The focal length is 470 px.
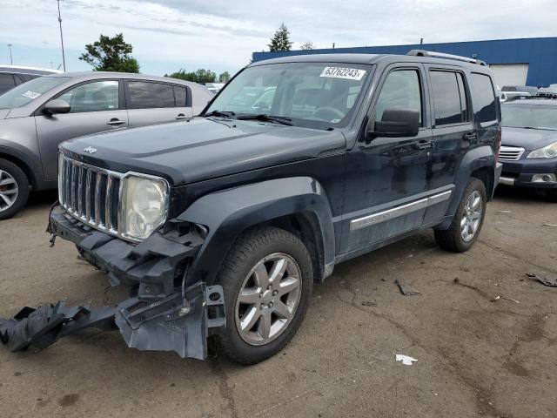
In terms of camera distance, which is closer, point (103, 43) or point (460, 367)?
point (460, 367)

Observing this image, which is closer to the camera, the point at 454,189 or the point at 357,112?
the point at 357,112

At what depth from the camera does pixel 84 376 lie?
2797 mm

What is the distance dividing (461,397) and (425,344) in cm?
59

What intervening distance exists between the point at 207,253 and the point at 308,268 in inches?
34.3

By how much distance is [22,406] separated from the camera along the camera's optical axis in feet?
8.31

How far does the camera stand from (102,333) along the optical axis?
3270 mm

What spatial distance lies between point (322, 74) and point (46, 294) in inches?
114

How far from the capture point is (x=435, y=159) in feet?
13.8

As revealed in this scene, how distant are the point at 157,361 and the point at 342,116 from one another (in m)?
2.16

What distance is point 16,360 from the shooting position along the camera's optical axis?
2.92 m

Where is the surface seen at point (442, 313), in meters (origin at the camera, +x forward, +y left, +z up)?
(3.82, -1.35, -0.85)

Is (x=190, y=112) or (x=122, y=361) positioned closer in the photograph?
(x=122, y=361)

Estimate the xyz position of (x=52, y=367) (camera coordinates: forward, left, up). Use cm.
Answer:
(288, 140, -98)

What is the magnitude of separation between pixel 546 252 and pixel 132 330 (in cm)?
480

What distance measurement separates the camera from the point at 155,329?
250 cm

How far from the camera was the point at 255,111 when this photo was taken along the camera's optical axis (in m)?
3.91

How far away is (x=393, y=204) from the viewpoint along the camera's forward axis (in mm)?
3848

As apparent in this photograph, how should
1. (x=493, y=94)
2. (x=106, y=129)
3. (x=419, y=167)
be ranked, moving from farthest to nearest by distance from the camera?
1. (x=106, y=129)
2. (x=493, y=94)
3. (x=419, y=167)

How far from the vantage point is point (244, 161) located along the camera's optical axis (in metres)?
2.74

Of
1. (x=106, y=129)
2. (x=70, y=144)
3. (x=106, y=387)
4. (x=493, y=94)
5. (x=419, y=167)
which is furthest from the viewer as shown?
(x=106, y=129)

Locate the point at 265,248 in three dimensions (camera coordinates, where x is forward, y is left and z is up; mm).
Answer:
(2779, 75, -236)

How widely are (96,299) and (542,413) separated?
3.22 m
